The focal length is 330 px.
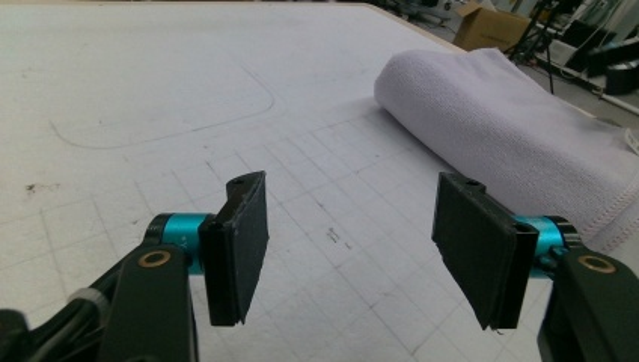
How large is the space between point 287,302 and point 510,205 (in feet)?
0.51

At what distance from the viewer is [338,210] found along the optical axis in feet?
0.61

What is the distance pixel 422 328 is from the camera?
0.14 meters

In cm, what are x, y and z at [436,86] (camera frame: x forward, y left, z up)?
(23.1, -8.2, 6.7)

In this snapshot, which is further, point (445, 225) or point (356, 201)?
point (356, 201)

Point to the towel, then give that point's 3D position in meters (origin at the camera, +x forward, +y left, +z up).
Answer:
[514,127], at (0.207, -0.124, 0.034)

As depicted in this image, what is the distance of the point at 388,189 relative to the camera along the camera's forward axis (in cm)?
20.9

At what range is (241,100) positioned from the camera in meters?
0.25

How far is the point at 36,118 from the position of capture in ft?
0.62

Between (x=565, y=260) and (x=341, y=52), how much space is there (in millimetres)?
345

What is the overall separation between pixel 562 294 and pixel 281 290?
106 mm

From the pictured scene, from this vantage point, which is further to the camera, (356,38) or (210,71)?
(356,38)

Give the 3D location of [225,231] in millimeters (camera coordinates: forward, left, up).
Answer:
(71, 20, -11)

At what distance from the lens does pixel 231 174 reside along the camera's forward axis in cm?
18.9

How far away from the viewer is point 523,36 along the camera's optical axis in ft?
7.95

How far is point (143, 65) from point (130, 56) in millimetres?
18

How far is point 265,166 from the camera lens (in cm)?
20.0

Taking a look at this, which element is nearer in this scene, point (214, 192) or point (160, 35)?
point (214, 192)
